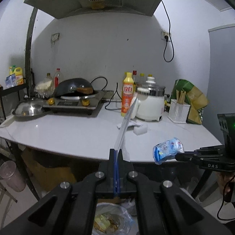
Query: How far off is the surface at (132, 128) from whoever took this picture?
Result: 49.0 cm
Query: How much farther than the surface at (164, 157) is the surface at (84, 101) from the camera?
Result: 30.5 cm
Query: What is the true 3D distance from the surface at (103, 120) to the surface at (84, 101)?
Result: 13.5 cm
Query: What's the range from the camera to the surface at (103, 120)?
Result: 55.1 cm
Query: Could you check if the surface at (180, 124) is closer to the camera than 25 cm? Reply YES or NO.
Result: NO
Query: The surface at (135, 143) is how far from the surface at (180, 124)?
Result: 35.1 cm
